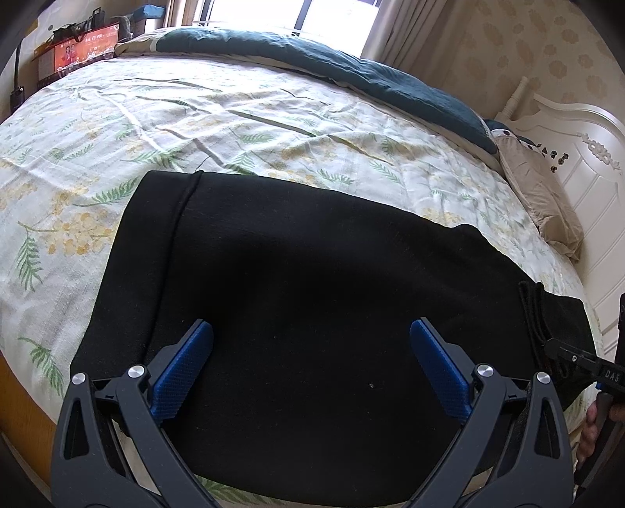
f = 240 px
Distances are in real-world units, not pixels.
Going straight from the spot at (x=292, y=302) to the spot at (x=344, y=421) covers 0.061 metres.
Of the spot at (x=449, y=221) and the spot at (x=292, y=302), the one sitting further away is the spot at (x=449, y=221).
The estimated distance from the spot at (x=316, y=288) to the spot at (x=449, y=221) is 0.235 metres.
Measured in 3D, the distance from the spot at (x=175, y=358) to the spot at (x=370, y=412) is 0.087 metres.
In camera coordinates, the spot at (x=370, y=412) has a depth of 0.091 metres.
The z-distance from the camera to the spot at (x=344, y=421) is 0.086 metres.
